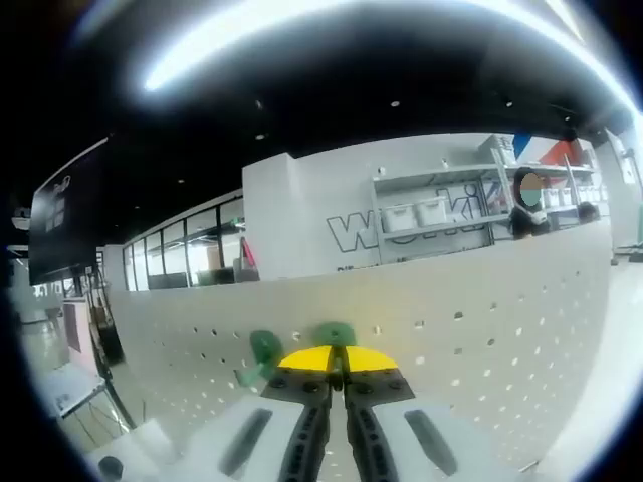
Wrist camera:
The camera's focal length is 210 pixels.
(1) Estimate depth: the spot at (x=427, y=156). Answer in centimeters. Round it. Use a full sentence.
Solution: From the viewpoint of this photo, the spot at (x=427, y=156) is 243 centimeters away.
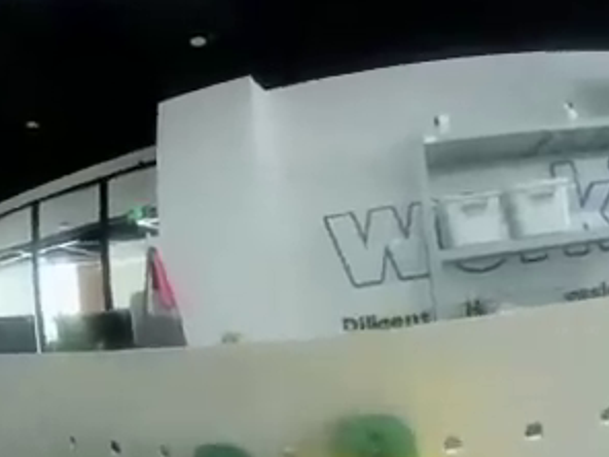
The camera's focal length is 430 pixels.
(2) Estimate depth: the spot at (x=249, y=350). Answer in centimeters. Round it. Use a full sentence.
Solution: From the viewpoint of this photo, the spot at (x=249, y=350) is 13 centimeters away.
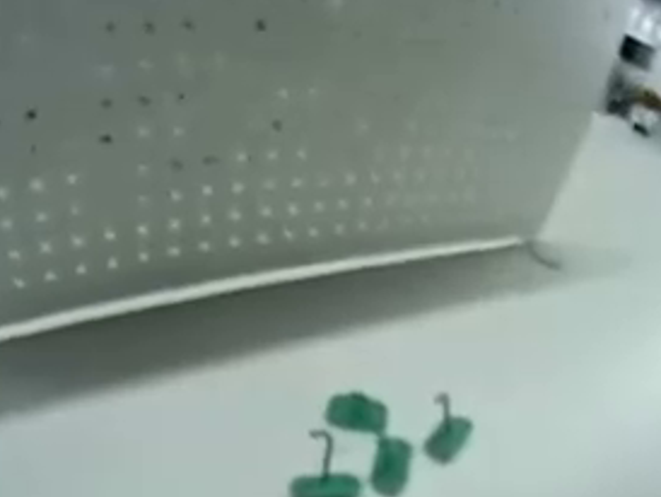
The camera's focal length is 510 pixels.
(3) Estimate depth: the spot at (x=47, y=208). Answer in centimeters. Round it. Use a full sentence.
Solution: From the viewpoint of this photo, the spot at (x=47, y=208) is 33 centimeters away.
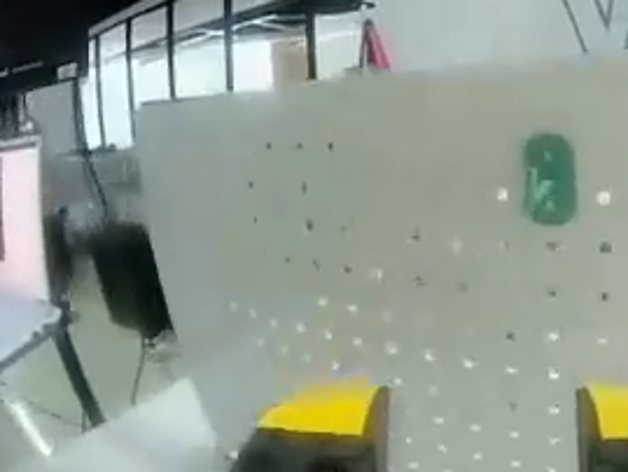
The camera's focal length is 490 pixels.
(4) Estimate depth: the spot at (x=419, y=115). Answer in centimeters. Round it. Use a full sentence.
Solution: From the viewpoint of this photo, the spot at (x=419, y=115) is 24 centimeters away.
